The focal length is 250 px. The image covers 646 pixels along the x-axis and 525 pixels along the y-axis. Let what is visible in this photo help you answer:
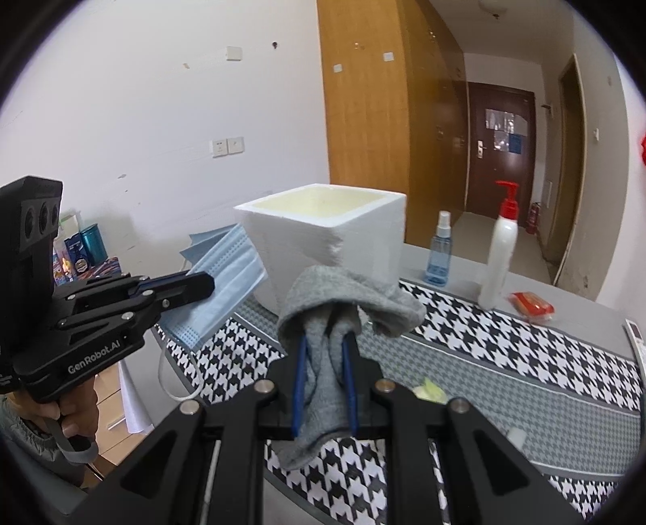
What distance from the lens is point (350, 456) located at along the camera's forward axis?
0.591 ft

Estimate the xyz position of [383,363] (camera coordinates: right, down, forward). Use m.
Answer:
(0.072, 0.105, 0.276)

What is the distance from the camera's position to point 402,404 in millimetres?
67

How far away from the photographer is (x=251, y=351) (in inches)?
12.06

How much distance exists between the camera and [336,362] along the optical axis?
10.3cm

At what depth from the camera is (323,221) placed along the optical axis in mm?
233

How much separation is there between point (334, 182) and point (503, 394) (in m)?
1.651

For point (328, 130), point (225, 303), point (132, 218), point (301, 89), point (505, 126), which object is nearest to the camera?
point (225, 303)

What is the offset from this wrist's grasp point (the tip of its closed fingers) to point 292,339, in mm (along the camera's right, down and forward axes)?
(-16, -6, -15)

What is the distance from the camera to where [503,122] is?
2.233m

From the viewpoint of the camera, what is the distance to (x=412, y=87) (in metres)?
1.065

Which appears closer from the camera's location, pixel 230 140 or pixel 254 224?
pixel 254 224

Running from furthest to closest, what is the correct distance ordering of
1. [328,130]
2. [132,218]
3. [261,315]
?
[328,130] > [132,218] > [261,315]

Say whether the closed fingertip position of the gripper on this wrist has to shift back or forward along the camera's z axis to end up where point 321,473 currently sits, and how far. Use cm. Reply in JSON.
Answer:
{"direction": "forward", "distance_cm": 3.7}

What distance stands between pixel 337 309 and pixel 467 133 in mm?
3804

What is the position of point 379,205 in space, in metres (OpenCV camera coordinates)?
(0.065, -0.080, 0.274)

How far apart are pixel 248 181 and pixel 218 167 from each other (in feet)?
0.637

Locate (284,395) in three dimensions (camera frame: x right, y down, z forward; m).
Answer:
(-0.013, 0.040, 0.075)

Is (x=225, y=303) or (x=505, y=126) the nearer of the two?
(x=225, y=303)

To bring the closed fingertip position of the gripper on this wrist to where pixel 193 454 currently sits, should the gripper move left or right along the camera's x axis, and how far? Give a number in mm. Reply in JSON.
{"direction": "left", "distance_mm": 37}

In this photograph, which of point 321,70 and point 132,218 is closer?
point 132,218

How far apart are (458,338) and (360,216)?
0.213m

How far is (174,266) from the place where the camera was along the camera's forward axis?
3.300 ft

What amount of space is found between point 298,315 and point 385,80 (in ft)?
4.992

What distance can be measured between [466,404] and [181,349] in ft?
1.174

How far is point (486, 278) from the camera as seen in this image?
31.7cm

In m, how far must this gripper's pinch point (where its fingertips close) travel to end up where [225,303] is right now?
0.081
